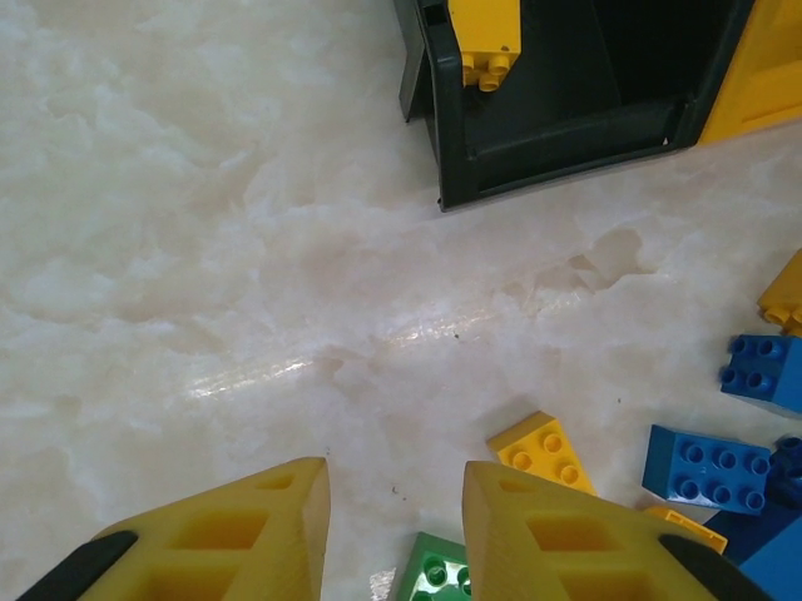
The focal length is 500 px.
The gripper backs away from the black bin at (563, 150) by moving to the left.
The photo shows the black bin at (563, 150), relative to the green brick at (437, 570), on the right.
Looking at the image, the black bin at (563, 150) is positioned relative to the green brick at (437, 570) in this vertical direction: up.
